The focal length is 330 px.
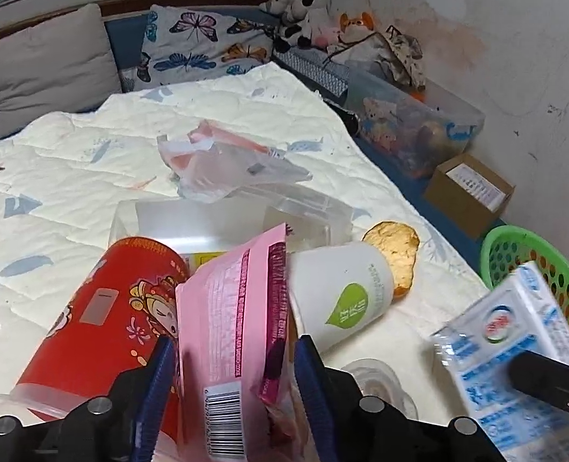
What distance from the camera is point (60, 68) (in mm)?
990

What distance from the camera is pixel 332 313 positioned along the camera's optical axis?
15.5cm

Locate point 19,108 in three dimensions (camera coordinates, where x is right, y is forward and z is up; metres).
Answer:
(-1.053, 0.965, 0.548)

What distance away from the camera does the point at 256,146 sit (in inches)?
8.45

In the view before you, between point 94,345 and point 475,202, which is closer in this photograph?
point 94,345

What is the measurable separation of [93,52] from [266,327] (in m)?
1.427

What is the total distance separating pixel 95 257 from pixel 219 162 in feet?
0.447

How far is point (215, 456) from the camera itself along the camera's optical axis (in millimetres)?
97

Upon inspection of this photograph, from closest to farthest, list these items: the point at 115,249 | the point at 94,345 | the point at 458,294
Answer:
1. the point at 94,345
2. the point at 115,249
3. the point at 458,294

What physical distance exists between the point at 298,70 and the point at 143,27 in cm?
71.8

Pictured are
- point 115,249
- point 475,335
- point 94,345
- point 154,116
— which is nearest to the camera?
point 94,345

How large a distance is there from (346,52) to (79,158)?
3.817ft

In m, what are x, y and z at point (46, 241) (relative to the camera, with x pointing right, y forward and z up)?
(-0.198, 0.226, -0.005)

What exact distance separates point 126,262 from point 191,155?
0.065 metres

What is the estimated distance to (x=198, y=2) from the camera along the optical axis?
1.439 meters

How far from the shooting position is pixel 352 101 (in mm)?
1071

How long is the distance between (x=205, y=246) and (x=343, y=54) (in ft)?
3.956

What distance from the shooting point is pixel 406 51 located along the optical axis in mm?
1027

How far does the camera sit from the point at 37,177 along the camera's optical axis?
0.935ft

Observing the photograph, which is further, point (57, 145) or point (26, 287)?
point (57, 145)

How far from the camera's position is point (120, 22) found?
1.118 metres

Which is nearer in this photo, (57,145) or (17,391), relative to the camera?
(17,391)

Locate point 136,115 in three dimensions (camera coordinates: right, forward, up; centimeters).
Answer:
(-19.2, 39.1, 16.0)
